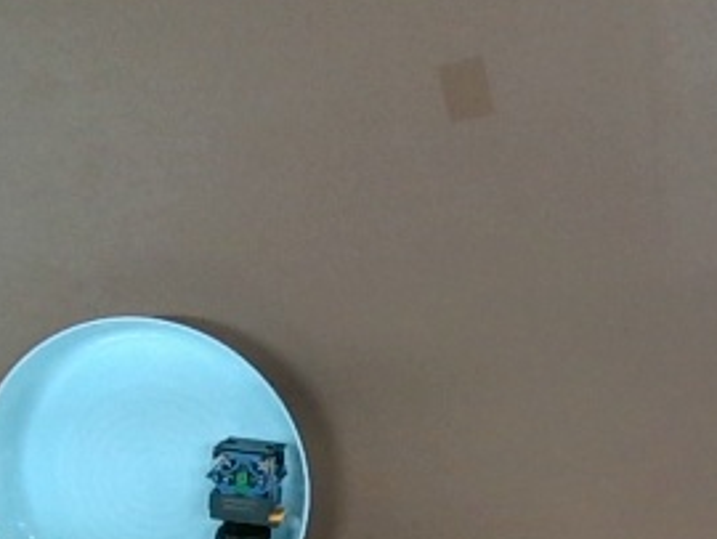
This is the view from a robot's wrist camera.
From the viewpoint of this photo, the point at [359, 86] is 54.9 cm away.
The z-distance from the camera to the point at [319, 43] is 55.2 cm.
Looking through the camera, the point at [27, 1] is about 58.1 cm away.
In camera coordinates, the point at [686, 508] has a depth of 52.9 cm.
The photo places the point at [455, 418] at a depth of 55.1 cm.
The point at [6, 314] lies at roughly 59.7 cm from the camera.
